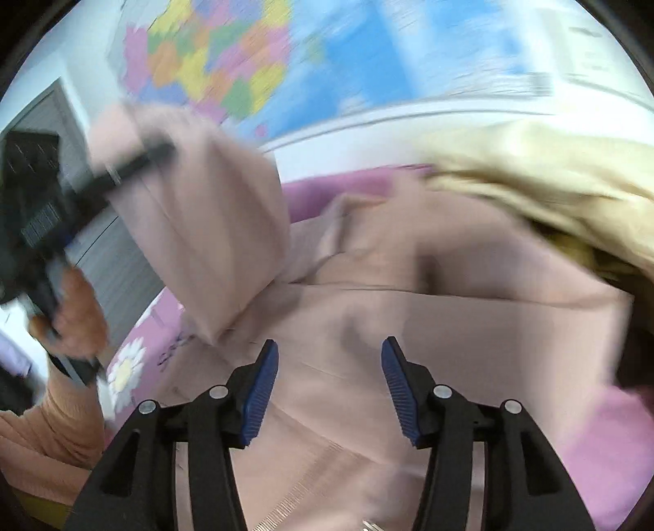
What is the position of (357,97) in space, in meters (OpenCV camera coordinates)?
(0.042, -0.249, 0.286)

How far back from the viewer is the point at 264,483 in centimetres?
13.0

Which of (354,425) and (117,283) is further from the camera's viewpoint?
(117,283)

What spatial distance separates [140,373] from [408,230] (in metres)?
0.442

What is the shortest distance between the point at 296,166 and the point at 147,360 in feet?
1.421

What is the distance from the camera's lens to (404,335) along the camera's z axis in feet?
0.549

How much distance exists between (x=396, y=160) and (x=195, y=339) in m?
0.382

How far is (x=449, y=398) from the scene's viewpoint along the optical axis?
0.222 feet

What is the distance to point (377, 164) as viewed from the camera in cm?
35.5

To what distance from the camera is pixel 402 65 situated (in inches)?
8.86

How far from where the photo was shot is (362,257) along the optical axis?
0.804ft

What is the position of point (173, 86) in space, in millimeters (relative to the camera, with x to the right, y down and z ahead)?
(-340, -417, 357)

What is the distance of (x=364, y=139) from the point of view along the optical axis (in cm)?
33.5

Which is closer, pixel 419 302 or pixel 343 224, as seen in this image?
pixel 419 302

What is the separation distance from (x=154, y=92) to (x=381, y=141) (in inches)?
22.22

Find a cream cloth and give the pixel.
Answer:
(544, 180)

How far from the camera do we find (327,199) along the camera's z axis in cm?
41.8

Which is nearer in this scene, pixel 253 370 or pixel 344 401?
pixel 253 370
